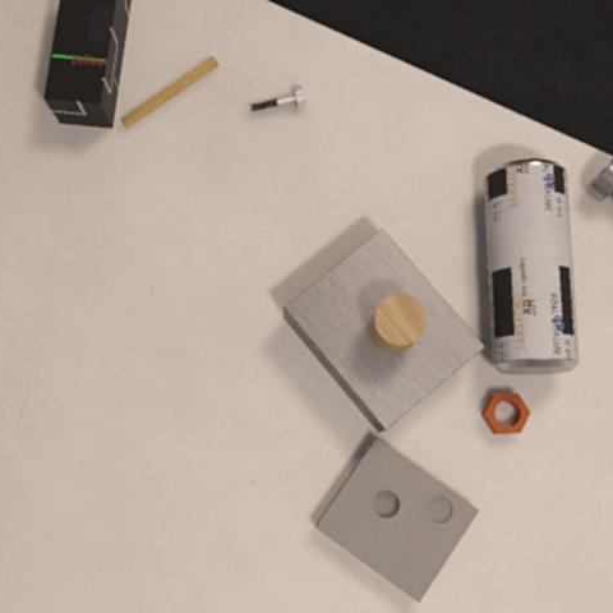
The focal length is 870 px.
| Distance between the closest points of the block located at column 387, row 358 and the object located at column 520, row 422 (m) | 0.03m |
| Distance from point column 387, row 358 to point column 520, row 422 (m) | 0.10m |
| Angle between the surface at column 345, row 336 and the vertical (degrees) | 90 degrees |
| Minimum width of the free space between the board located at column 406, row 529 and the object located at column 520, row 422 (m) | 0.05m |
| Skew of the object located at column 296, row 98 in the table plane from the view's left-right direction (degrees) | 14 degrees |
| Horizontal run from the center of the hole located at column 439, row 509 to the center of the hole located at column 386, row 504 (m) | 0.03m |
